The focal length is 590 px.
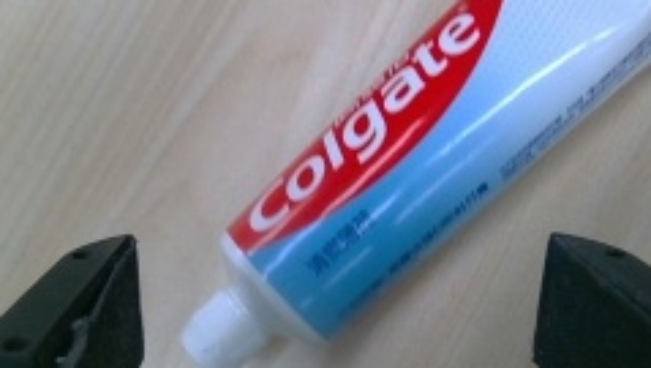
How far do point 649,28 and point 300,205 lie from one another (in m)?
0.089

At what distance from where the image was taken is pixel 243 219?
0.457 feet

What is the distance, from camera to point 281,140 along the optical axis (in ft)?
0.588

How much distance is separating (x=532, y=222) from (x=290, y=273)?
0.074 meters

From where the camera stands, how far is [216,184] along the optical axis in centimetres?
18.0

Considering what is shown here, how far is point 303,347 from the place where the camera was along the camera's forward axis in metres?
0.167

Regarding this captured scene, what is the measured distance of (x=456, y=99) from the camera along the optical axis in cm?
13.6

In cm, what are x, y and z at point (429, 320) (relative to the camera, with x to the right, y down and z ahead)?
(2.8, 3.8, 16.3)

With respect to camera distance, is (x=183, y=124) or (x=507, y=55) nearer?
(x=507, y=55)

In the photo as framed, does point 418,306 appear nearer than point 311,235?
No

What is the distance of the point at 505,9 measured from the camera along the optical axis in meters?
0.142

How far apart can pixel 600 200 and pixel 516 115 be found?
1.76 inches

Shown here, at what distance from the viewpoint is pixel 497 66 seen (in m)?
0.138

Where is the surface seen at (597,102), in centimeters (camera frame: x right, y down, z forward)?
(6.5, -1.9, 14.8)

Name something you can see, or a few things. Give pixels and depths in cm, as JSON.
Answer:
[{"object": "tube", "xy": [467, 140], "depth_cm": 13.5}]

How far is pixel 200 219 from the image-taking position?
17.9 cm

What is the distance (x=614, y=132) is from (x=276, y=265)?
10.1cm

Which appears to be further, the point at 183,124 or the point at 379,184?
the point at 183,124
